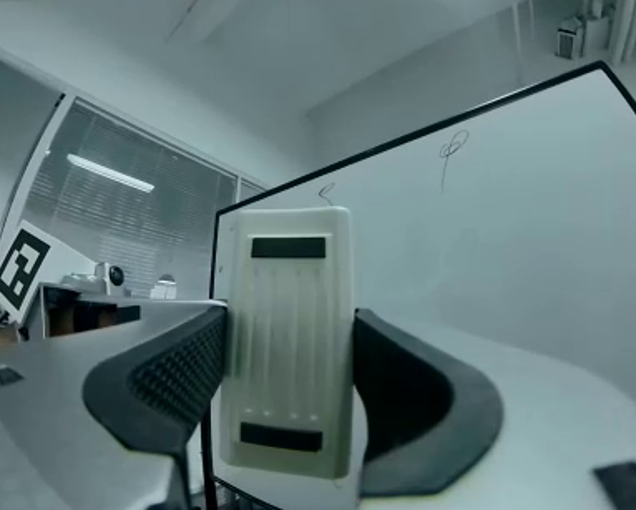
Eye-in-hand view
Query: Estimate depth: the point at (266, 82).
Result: approx. 221.1 centimeters
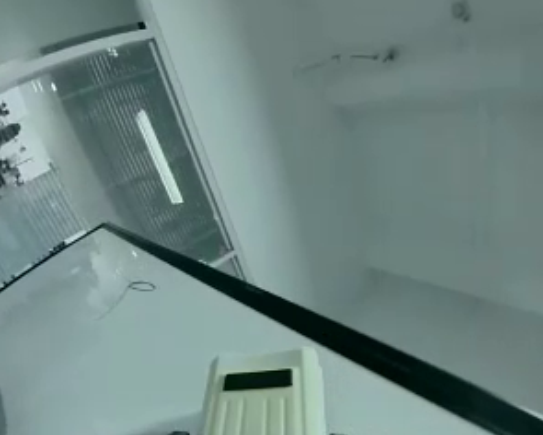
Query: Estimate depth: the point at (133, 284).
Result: approx. 30.4 centimeters
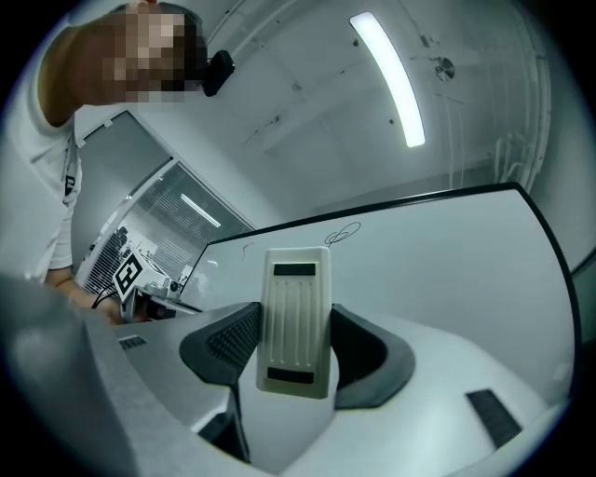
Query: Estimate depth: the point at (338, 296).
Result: approx. 21.1 centimeters
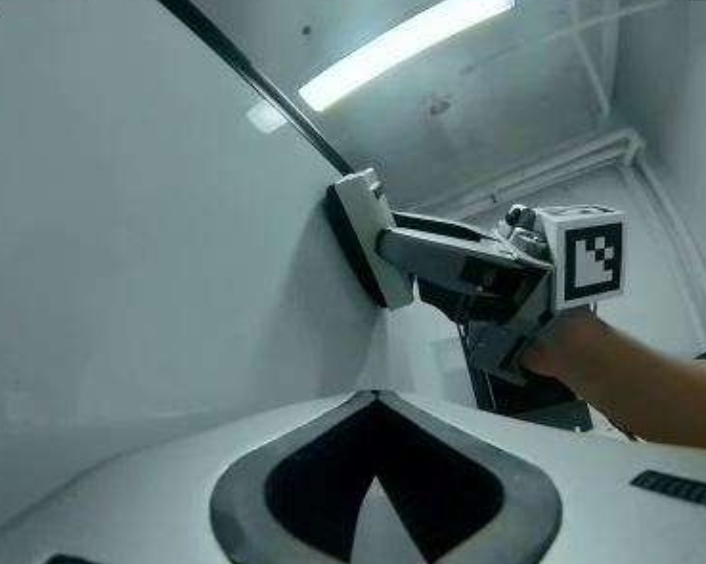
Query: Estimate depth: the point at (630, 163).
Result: approx. 176.5 centimeters
